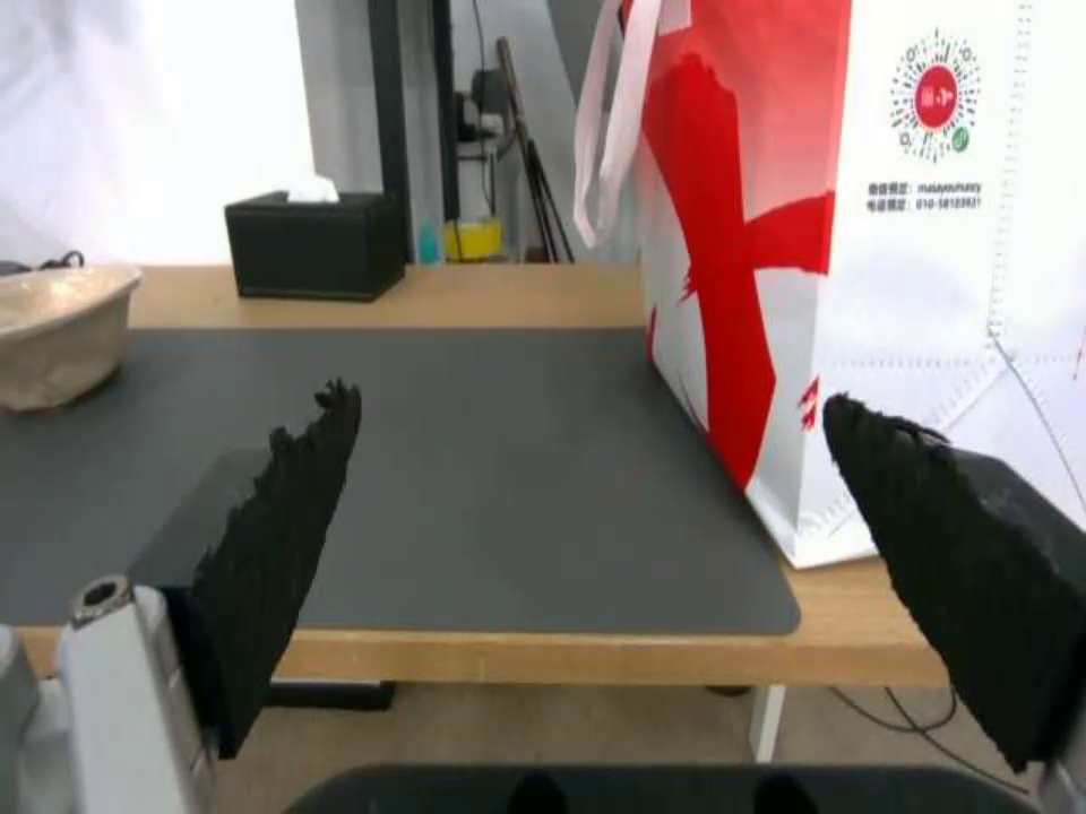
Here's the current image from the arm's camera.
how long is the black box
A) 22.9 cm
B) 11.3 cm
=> A)
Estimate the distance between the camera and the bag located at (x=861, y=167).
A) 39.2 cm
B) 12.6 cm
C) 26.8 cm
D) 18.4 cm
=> C)
